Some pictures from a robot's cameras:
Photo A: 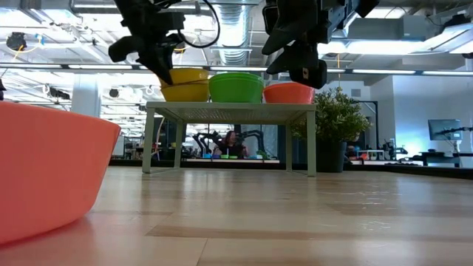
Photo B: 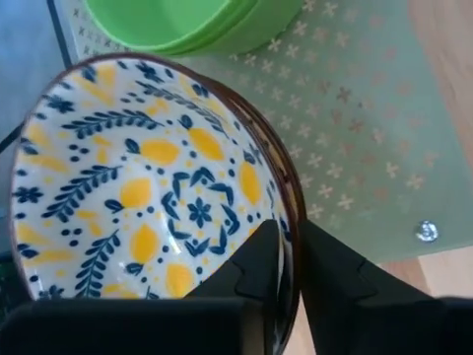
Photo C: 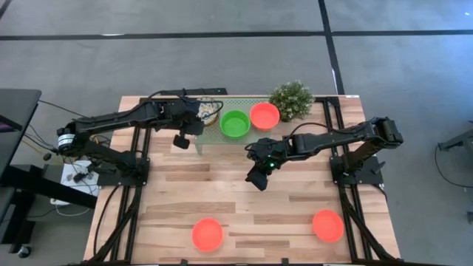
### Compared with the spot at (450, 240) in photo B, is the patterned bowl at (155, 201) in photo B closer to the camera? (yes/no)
No.

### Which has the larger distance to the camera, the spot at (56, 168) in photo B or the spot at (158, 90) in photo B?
The spot at (56, 168) in photo B.

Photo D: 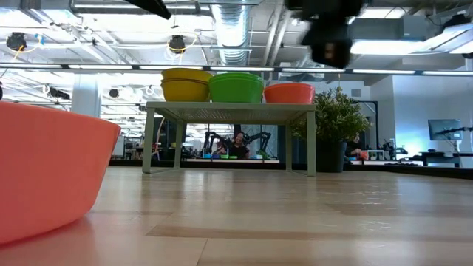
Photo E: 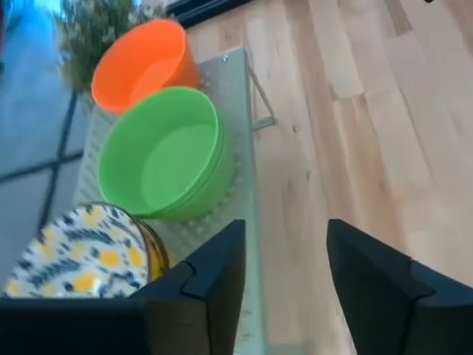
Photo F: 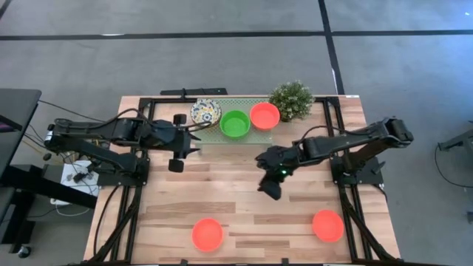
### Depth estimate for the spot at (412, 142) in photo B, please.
~131 mm.

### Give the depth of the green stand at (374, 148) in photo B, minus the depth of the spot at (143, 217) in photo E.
-101 mm.

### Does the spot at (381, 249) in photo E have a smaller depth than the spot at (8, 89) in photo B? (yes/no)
Yes.

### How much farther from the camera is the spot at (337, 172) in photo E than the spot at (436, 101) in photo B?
269 mm.

